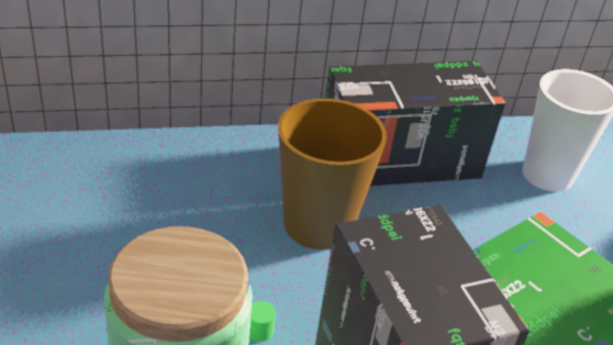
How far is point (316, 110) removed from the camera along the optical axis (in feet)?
2.094

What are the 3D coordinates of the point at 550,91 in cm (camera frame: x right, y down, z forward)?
(21.6, -7.1, 72.2)

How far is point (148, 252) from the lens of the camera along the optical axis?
0.474 meters

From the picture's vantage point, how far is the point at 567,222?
2.307 ft

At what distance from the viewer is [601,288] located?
0.623m

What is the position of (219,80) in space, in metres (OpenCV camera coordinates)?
(-0.093, -0.097, 0.849)

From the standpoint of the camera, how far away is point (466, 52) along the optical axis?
884 millimetres

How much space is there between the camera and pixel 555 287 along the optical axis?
0.619 m

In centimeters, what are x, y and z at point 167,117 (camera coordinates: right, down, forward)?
(-15.1, -6.0, 86.7)

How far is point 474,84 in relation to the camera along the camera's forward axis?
70.1 centimetres

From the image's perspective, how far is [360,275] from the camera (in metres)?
0.412

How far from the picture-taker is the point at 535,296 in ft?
1.999
